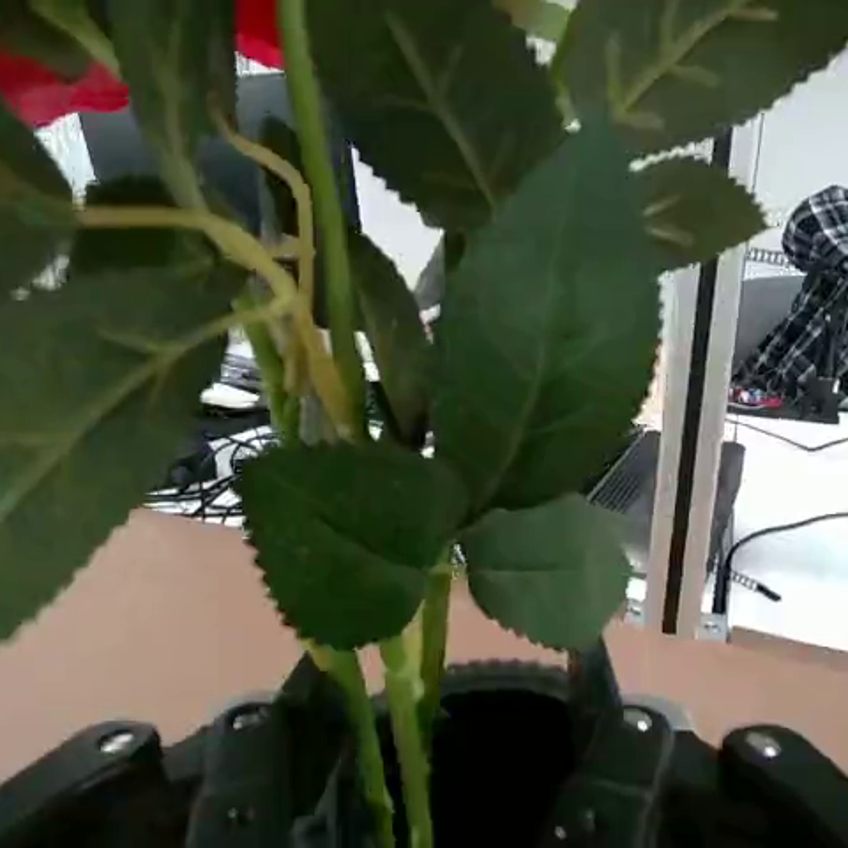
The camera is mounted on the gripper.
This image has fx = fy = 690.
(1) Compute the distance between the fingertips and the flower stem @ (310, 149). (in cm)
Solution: About 11.1 cm
